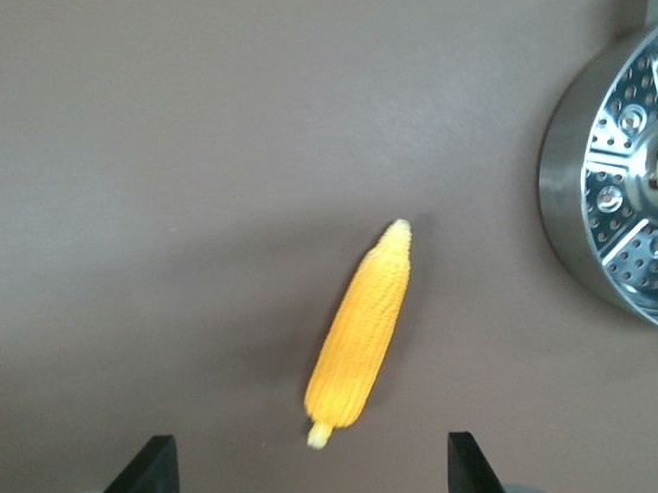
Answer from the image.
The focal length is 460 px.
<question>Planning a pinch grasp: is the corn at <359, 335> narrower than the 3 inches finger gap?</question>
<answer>Yes</answer>
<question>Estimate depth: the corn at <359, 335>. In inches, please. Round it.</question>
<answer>Approx. 14 inches</answer>
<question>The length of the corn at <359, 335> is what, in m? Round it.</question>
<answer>Approx. 0.21 metres</answer>
